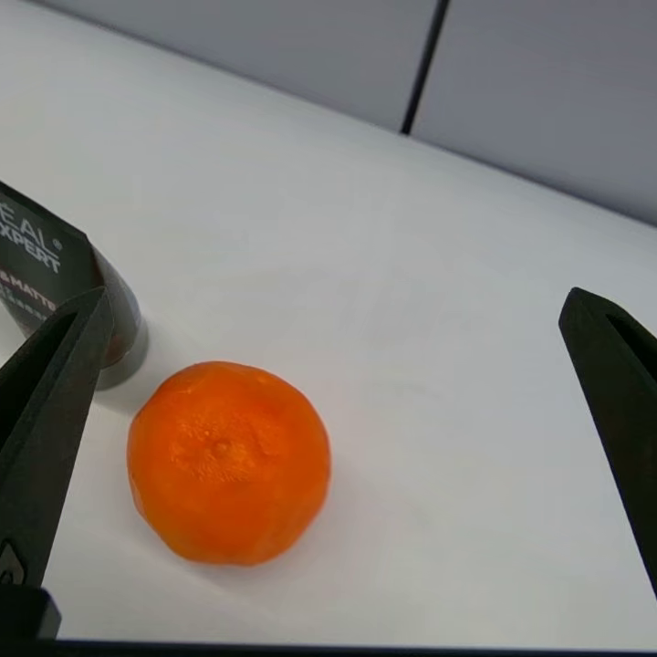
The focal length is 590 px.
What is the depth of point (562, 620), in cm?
23.9
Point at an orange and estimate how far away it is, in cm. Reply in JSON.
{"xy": [227, 434], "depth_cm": 19.3}
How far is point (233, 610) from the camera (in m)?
0.237
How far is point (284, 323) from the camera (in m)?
0.296
